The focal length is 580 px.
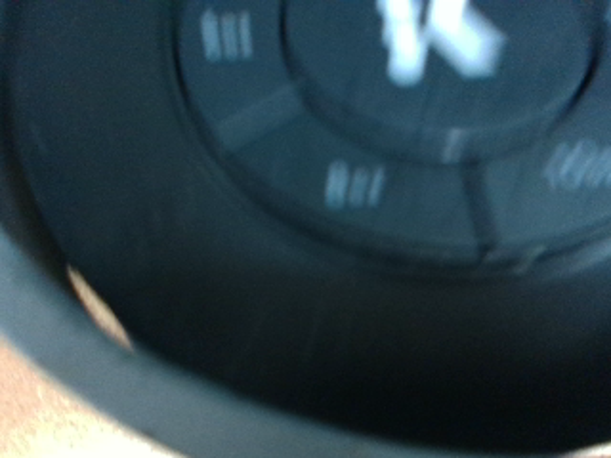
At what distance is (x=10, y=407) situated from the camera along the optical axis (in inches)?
13.85

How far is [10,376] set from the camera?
35.7 centimetres

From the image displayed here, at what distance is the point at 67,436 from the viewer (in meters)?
0.347

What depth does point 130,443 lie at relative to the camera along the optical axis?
1.135 feet

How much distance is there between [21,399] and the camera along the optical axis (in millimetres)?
353
